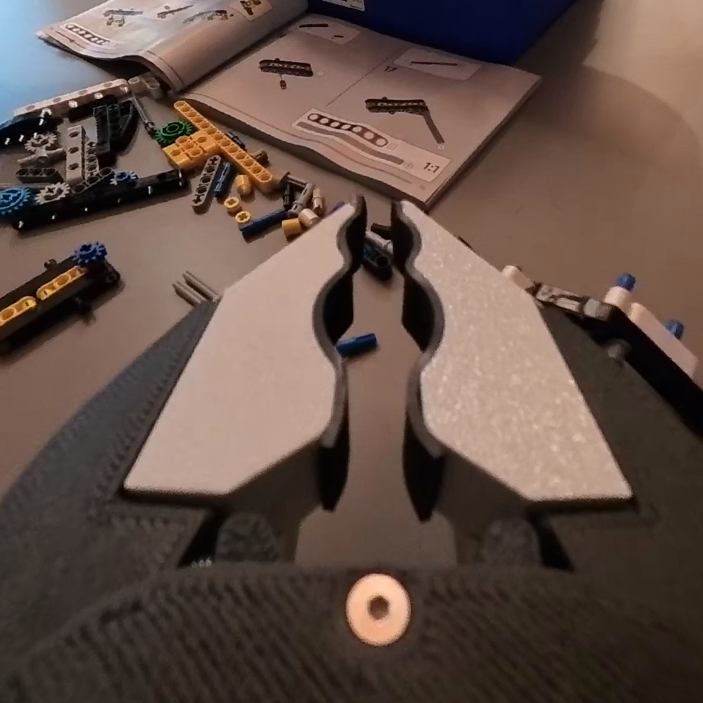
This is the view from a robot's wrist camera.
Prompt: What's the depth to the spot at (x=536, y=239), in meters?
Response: ~0.223 m

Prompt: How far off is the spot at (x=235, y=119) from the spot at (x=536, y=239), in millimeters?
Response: ~185 mm

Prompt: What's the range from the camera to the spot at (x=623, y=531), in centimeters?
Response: ~6.4 cm

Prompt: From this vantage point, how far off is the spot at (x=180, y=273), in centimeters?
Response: ~24.0 cm

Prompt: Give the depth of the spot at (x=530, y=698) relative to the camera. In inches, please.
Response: ~2.0 in

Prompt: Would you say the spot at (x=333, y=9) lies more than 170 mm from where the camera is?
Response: Yep

